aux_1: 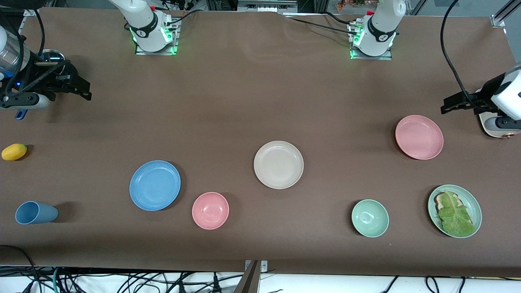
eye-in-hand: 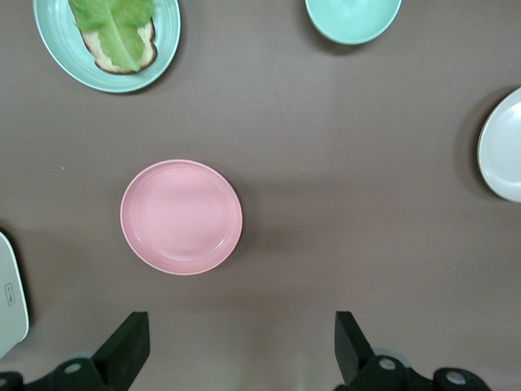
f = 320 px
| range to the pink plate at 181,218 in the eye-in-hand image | 21.3 inches |
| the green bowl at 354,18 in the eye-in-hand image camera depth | 18.1 inches |
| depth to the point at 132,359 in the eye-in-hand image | 5.2 inches |
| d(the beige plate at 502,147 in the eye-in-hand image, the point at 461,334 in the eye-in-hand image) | 14.6 inches |
